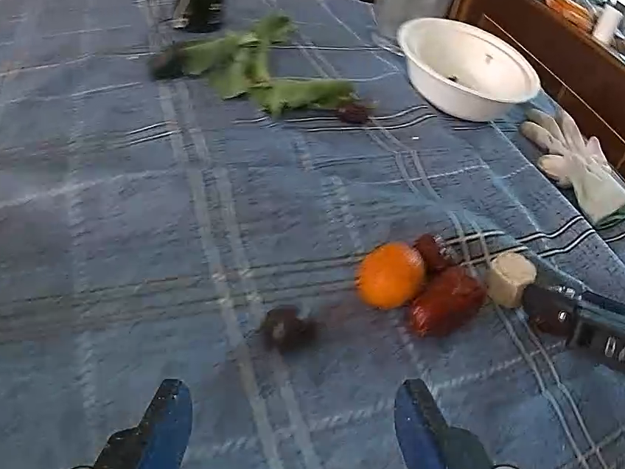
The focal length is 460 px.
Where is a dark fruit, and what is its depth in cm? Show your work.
Pixel: (285, 331)
Endpoints: (263, 337), (310, 318)
Size in the image = √((310 - 263)² + (337 - 318)²) = 51 px
Real size ≈ 2.3 cm
Depth = focal length · real size / size in the image = 460 · 2.3 / 51 = 20.7 cm
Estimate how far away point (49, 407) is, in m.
0.169
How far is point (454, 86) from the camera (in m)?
0.355
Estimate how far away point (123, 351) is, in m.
0.194
